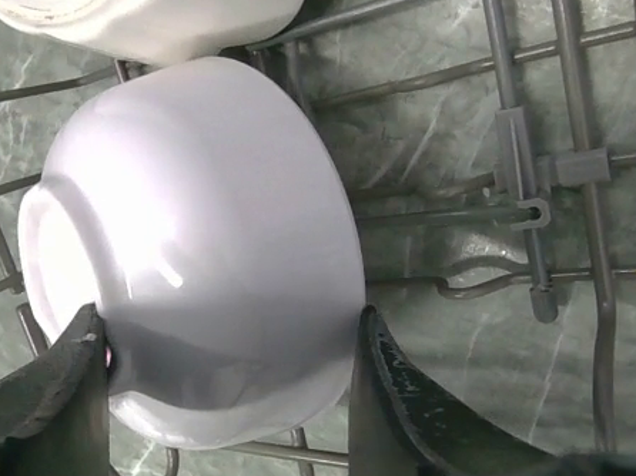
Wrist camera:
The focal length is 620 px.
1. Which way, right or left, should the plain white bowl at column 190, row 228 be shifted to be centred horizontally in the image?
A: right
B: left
A: right
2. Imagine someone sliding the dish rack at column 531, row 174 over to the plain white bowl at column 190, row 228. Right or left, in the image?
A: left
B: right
A: left
